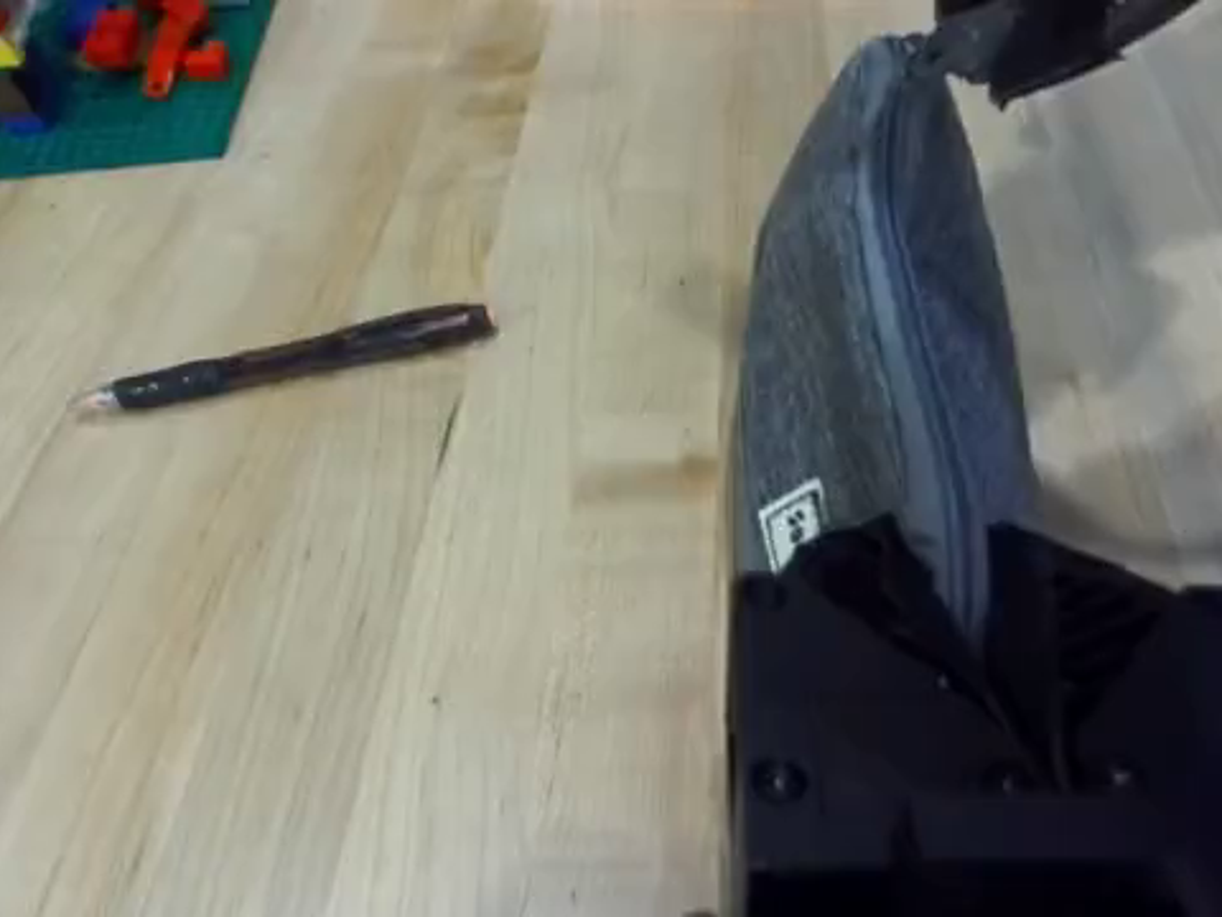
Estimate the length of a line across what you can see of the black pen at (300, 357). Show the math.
True span ≈ 14.8 cm
Endpoints: (75, 406), (490, 316)
Span in pixels = √((490 − 75)² + (406 − 316)²) = 425 px
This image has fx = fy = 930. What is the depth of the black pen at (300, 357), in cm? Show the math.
Distance from the camera = focal length × true span / span in pixels = 930 × 14.8 / 425 = 32.4 cm
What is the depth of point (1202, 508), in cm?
28.2
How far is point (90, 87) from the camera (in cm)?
43.0
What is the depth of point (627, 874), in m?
0.226
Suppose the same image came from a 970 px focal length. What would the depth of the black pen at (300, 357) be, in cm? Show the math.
Distance from the camera = focal length × true span / span in pixels = 970 × 14.8 / 425 = 33.8 cm
